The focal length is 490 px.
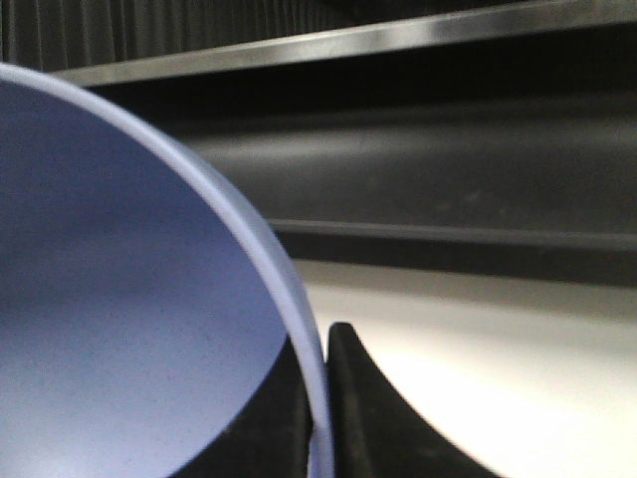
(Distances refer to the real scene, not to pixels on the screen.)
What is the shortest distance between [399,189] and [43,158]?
0.746 feet

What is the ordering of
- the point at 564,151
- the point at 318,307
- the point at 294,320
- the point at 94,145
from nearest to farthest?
the point at 294,320 → the point at 94,145 → the point at 564,151 → the point at 318,307

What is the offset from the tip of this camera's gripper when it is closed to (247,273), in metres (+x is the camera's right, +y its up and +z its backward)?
(-0.022, 0.019, -0.021)

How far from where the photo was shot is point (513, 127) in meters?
0.30

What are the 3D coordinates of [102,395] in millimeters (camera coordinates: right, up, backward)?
(-70, -53, -155)

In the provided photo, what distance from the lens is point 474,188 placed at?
299 millimetres

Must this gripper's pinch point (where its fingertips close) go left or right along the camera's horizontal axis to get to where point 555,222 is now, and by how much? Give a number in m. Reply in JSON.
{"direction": "right", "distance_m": 0.128}

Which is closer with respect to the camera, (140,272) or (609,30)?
(140,272)

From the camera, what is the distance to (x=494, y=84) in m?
0.30

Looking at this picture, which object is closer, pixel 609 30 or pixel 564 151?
pixel 609 30

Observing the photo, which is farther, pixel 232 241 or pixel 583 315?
pixel 583 315

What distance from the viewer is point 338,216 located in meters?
0.33

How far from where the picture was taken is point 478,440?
1.102 ft

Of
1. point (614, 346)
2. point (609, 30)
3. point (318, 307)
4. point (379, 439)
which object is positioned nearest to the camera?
point (379, 439)

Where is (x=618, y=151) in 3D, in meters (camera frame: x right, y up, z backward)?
(0.164, 0.042, -0.272)

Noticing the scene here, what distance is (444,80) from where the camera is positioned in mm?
315

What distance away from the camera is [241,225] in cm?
9.0

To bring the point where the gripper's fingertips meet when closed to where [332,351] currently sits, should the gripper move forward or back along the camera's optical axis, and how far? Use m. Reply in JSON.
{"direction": "back", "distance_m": 0.019}

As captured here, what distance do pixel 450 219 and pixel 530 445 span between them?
16.1 centimetres

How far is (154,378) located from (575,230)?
0.742 feet

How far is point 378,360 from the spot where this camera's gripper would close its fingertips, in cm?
26.0

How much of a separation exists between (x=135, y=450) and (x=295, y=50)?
244 mm

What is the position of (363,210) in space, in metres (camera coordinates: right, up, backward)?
(0.028, 0.012, -0.326)

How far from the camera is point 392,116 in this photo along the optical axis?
0.33m

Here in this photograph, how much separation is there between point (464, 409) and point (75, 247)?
283mm

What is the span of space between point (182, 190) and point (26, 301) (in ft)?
0.22

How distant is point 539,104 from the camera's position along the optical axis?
29.6cm
